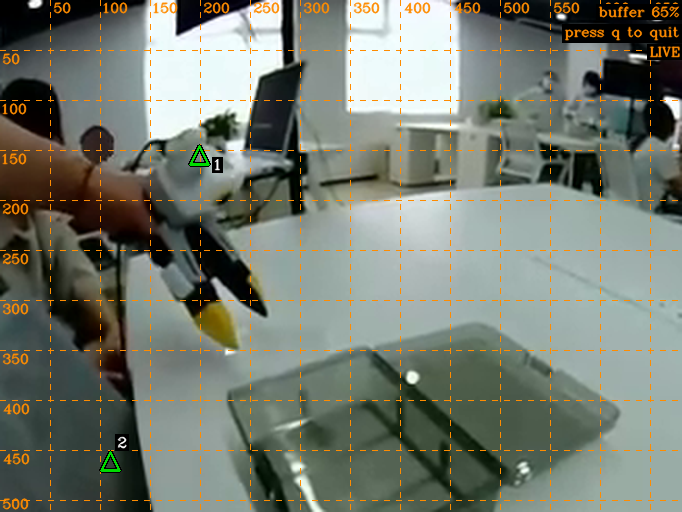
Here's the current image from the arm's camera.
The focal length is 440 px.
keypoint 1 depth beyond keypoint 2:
79mm
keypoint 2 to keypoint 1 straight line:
256mm
